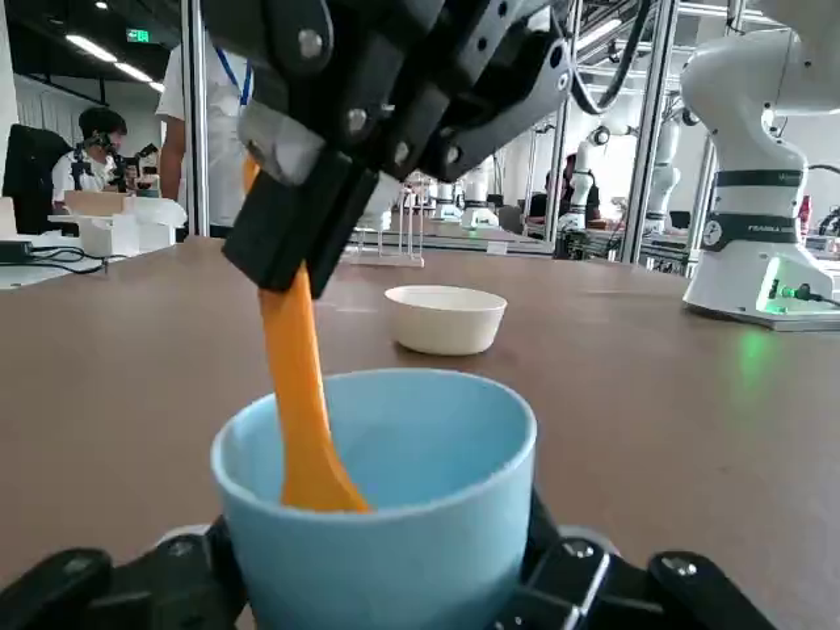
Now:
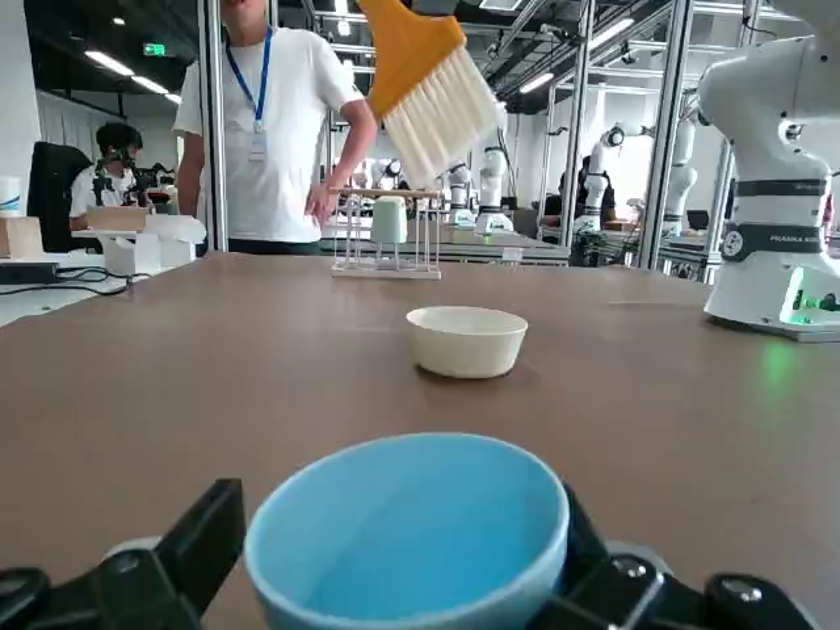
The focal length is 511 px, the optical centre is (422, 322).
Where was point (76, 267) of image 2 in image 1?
[50, 246]
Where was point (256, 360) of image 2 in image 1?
[232, 335]
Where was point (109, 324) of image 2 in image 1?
[82, 300]
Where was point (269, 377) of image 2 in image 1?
[244, 350]
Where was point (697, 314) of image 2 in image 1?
[676, 303]
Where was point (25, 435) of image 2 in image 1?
out of view
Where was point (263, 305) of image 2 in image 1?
[242, 286]
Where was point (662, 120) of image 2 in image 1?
[646, 118]
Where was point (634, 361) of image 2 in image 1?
[612, 344]
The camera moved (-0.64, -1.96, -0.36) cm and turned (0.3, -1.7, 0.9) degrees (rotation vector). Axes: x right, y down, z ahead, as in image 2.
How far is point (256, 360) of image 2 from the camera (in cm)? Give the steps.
Same point in image 1: (232, 335)
Lens distortion: small
Corrected for the turn = (232, 335) rotated by (-0.3, 1.7, -0.9) degrees = (249, 340)
Parallax in y = 340 - 360 = -20 px
Pixels from centre = 340 - 322 = 18 px
Depth = (focal length · move down - pixels from centre · move ahead) / parallax = (511 · (-1.96) - 18 · (-0.36)) / (-20) = (-1001.56 - (-6.48)) / (-20) = -995.08 / (-20) = 49.8 cm
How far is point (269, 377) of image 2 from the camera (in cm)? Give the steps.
Same point in image 1: (244, 350)
Lens distortion: small
Corrected for the turn = (244, 350) rotated by (-0.3, 1.7, -0.9) degrees = (261, 355)
Parallax in y = 355 - 377 = -22 px
Pixels from centre = 355 - 322 = 33 px
Depth = (focal length · move down - pixels from centre · move ahead) / parallax = (511 · (-1.96) - 33 · (-0.36)) / (-22) = (-1001.56 - (-11.88)) / (-22) = -989.68 / (-22) = 45.0 cm
